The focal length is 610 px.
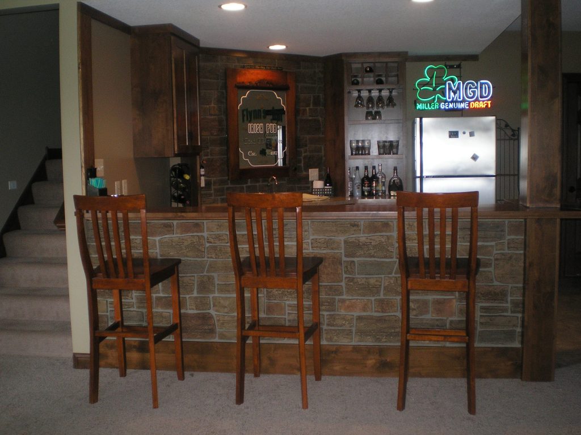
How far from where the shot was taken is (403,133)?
22.2ft

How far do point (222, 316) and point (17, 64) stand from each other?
4.36 meters

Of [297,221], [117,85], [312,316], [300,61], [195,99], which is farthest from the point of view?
[300,61]

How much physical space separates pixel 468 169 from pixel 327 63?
6.40 feet

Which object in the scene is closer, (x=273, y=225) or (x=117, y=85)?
(x=273, y=225)

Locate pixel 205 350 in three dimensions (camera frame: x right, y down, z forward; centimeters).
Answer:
(-56, 87, 400)

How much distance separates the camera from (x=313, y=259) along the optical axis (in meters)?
3.66

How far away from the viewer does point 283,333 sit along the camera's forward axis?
324cm

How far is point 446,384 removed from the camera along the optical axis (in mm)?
3713

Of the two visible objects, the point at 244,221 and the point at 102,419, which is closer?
the point at 102,419

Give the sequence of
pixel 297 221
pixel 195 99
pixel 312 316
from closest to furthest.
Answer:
pixel 297 221 → pixel 312 316 → pixel 195 99

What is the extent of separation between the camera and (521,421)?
3.18m

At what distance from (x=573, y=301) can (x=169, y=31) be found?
14.3 ft

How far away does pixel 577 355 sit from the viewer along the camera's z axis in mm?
4191

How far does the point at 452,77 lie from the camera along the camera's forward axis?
6945 mm

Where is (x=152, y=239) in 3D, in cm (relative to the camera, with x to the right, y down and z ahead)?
(-90, 14, 398)

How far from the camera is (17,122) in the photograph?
6.65m

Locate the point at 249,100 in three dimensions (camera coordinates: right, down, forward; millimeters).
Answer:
(-426, -1229, 6410)

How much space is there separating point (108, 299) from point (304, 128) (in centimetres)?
340

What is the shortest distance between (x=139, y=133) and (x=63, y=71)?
1006mm

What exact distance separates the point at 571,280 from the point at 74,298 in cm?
510

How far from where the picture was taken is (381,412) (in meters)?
3.33
